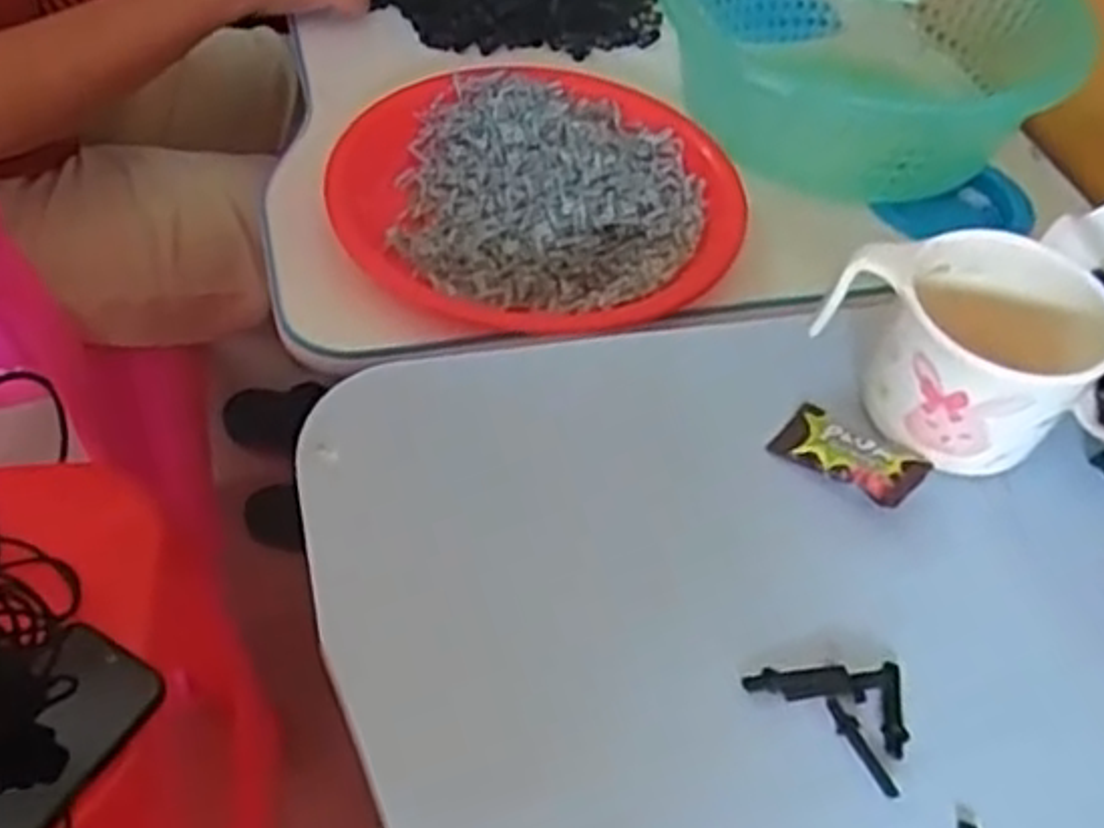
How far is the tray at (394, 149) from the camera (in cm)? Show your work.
Edges: (324, 204), (749, 204)
True size ≈ 23.9 cm
Size in the image = 749 - 324 = 425 px
Focal length ≈ 1160 px
Distance from the camera = focal length × true size / size in the image = 1160 × 23.9 / 425 = 65.2 cm
